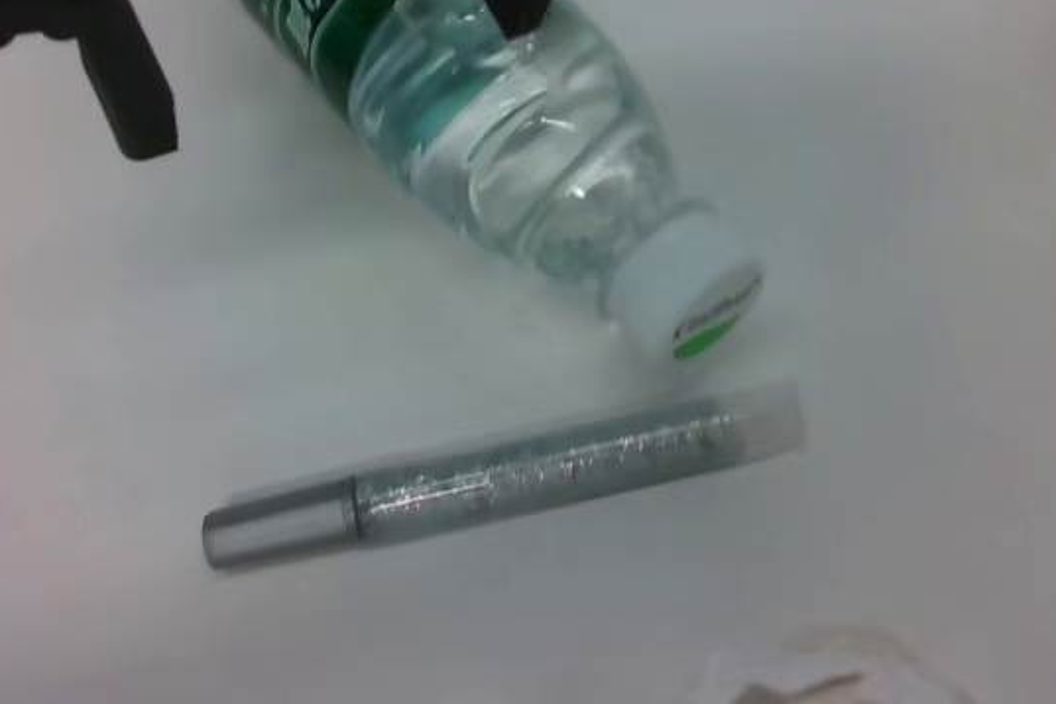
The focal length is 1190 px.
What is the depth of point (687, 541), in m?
0.25
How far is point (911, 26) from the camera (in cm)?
32.9
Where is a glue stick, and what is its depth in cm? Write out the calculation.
Location: (508, 478)
Edge pixels: (203, 541), (801, 420)
Apparent size = √((801 - 203)² + (541 - 420)²) = 610 px
Physical size ≈ 13.1 cm
Distance from the camera = focal length × physical size / apparent size = 1190 × 13.1 / 610 = 25.6 cm
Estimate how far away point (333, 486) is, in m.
0.25
